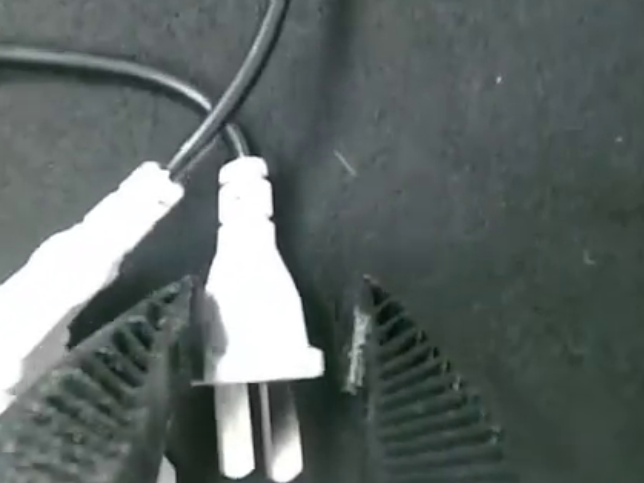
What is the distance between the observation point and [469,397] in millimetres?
102

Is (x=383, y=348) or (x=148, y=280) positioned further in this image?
(x=148, y=280)

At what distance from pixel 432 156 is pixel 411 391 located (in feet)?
0.171

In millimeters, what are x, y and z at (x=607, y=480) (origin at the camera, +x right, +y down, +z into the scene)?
(54, 45, 141)

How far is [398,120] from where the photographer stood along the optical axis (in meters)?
0.137

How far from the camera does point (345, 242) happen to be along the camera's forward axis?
0.137 meters

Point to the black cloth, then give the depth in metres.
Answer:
[538, 85], 0.138 metres

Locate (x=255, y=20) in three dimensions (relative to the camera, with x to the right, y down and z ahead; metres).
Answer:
(-0.013, -0.043, 0.134)

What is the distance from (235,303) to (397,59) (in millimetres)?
57

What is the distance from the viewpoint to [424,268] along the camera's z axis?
0.138 meters

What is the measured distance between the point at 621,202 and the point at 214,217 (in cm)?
7.8

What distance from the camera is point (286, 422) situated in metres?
0.125

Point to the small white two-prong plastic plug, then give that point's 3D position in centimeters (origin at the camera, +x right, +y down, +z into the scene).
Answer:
[249, 262], at (-1.3, 0.4, 12.3)

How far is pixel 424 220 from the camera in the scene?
138 mm

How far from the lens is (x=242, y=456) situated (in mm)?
125

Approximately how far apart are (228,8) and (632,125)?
0.263 ft

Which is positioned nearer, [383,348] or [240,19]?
[383,348]

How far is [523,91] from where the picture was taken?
0.451 ft
